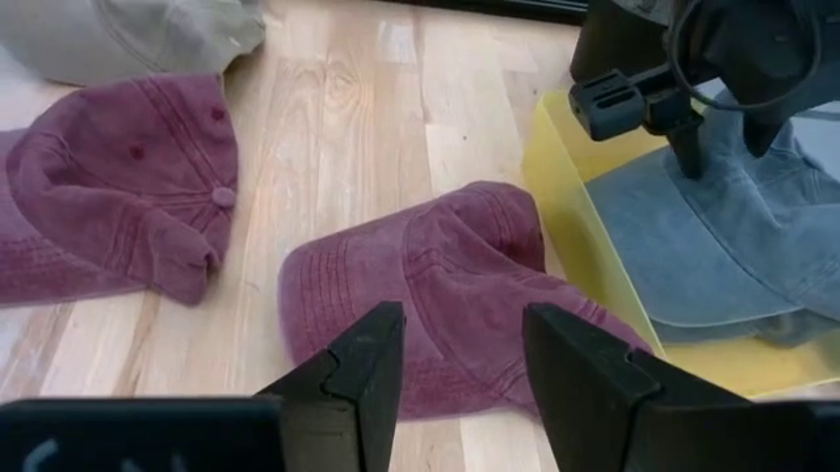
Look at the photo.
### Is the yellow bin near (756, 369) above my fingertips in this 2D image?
no

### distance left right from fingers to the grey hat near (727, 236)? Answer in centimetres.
20.7 cm right

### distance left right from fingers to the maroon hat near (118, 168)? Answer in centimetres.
22.6 cm left

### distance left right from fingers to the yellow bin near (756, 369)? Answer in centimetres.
23.5 cm right

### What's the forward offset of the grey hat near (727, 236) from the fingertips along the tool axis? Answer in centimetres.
18.8 cm

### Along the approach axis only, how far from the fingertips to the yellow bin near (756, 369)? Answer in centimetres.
16.2 cm

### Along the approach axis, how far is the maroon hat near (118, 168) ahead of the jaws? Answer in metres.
0.201 m

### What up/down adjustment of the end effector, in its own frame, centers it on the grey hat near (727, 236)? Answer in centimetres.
4.8 cm down

